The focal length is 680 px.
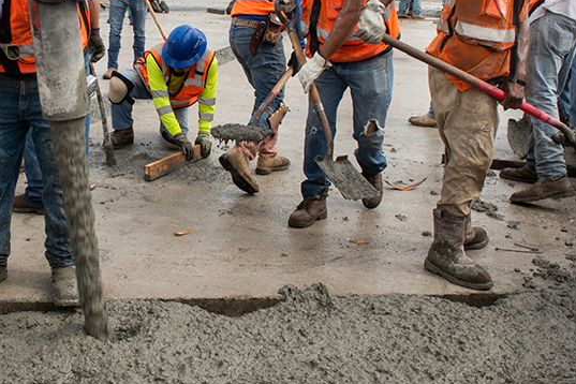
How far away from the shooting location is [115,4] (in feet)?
26.0

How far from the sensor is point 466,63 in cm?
330

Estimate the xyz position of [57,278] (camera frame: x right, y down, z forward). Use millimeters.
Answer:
(-1046, 390, 3065)

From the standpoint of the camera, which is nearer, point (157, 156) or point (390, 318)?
point (390, 318)

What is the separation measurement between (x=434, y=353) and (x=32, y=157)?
2469 mm

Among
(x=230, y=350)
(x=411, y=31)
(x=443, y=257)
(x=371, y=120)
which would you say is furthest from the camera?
(x=411, y=31)

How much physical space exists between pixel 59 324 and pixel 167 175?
2084 mm

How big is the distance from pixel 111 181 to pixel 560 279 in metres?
2.89

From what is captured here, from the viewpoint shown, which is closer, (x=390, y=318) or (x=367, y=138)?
(x=390, y=318)

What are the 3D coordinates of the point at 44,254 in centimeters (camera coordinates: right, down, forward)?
(-124, 32, 344)

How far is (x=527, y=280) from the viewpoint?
11.0ft

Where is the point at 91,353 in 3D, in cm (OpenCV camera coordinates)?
(-77, 63, 267)

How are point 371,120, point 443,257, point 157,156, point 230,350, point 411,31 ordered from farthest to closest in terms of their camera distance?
point 411,31 > point 157,156 > point 371,120 > point 443,257 > point 230,350

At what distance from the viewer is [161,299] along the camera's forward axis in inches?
120

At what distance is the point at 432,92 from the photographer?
3420 millimetres

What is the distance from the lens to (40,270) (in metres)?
3.30

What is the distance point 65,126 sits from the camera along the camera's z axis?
8.14 feet

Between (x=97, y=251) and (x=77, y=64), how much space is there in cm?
74

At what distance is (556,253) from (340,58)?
5.15 feet

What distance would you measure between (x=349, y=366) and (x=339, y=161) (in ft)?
4.69

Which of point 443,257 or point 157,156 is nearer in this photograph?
point 443,257

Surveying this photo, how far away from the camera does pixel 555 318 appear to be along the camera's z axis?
307 cm

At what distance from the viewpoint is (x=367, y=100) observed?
3.93m
